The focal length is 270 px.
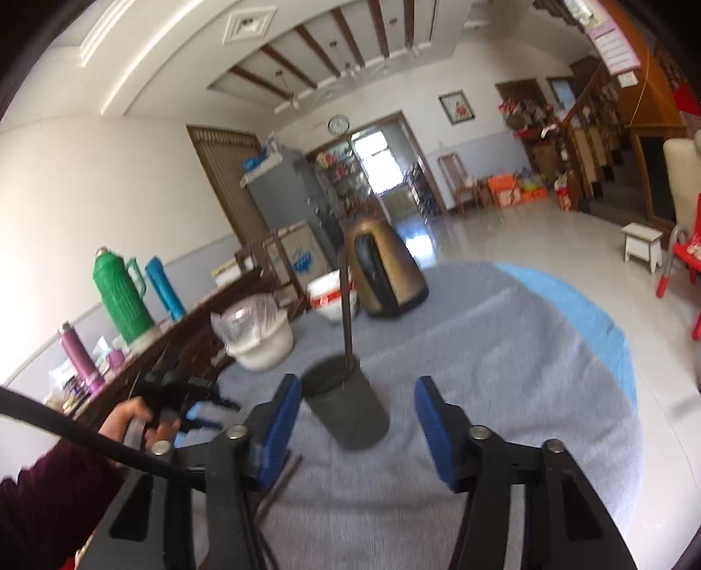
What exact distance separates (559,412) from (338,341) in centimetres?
46.1

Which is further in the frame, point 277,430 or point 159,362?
point 159,362

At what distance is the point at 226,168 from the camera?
2.587 metres

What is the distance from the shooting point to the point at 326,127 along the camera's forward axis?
3911 millimetres

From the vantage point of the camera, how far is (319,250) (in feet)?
9.126

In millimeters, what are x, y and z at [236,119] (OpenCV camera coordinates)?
(-1646, -2648, 2798)

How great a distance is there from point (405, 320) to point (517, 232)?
2.584 meters

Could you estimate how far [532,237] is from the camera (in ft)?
6.861

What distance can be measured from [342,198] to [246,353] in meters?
4.429

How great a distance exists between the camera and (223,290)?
2.805 ft

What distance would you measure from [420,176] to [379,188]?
30.85 inches

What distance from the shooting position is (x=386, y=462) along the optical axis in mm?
266

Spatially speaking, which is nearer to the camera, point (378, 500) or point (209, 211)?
point (378, 500)

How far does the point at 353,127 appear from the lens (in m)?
3.870

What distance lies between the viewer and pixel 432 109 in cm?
349.1

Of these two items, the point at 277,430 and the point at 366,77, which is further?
the point at 366,77

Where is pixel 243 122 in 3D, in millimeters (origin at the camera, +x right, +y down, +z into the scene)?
(-1626, -2736, 2999)
